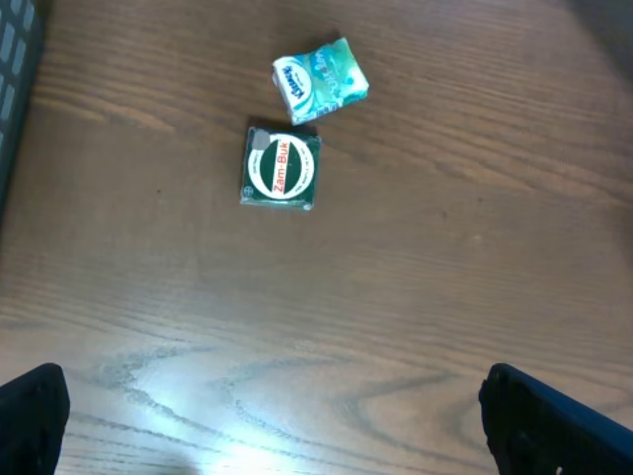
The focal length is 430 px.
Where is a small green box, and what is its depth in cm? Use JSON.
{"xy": [284, 152], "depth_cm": 36.3}
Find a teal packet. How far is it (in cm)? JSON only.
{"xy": [318, 78], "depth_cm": 35.8}
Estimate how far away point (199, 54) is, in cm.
38.7
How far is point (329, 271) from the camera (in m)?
0.385
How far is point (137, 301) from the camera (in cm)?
36.7
